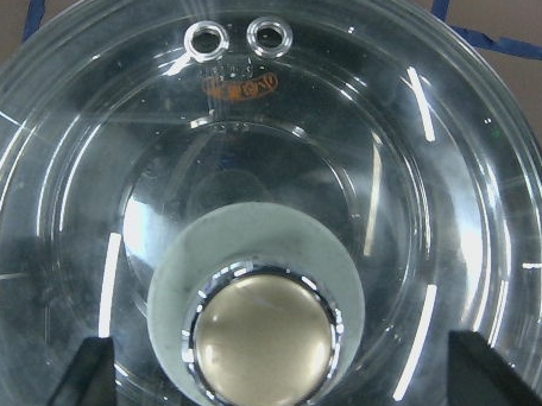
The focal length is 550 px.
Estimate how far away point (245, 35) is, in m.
0.214
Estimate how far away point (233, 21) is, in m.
0.211
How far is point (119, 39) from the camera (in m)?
0.208
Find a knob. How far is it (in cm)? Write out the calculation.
Position in the image: (265, 340)
Edges: (213, 393), (314, 292)
Span in pixels = √((314 - 213)² + (393 - 292)²) = 143 px
Actual span ≈ 3.7 cm
Depth = focal length × actual span / span in pixels = 550 × 3.7 / 143 = 14.2 cm
